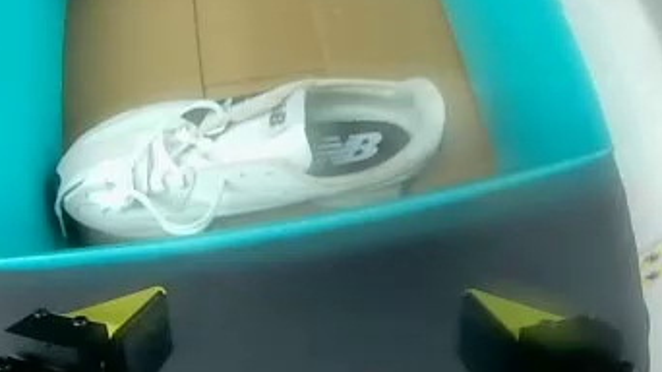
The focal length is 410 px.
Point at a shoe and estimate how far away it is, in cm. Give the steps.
Position in the image: (171, 167)
Opposite edges: (240, 100), (258, 209)
Size in pixels = √((258 − 240)² + (209 − 100)²) = 110 px
True size ≈ 7.0 cm
Distance from the camera = focal length × true size ÷ size in pixels = 410 × 7.0 ÷ 110 = 26.1 cm
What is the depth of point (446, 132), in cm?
37.0
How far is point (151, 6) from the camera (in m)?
0.360
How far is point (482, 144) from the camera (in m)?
0.373
